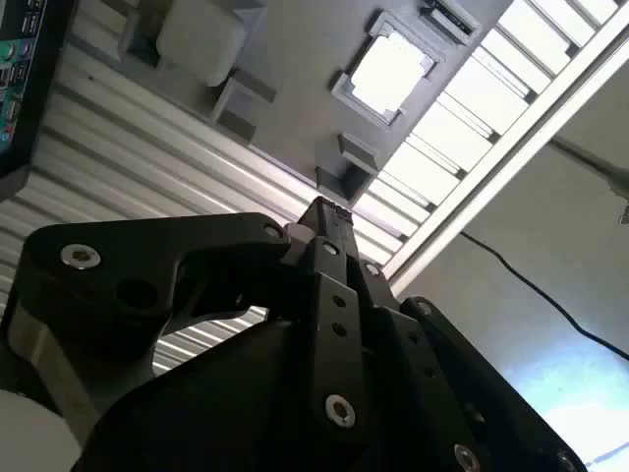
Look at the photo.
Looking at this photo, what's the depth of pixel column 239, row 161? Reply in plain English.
33.6 cm.

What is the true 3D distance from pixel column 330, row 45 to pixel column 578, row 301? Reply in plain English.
Looks like 166.5 cm.

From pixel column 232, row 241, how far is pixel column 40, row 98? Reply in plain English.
roughly 28.4 cm

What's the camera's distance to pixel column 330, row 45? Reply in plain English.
Pixel column 330, row 45 sits about 28.3 cm away.

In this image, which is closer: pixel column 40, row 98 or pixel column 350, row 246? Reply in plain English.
Pixel column 350, row 246 is closest.

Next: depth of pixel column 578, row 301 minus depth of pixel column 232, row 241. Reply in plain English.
by 142.8 cm

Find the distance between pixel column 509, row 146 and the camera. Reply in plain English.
I'd estimate 33.1 cm.

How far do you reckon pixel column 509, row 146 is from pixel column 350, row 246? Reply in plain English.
approx 26.5 cm

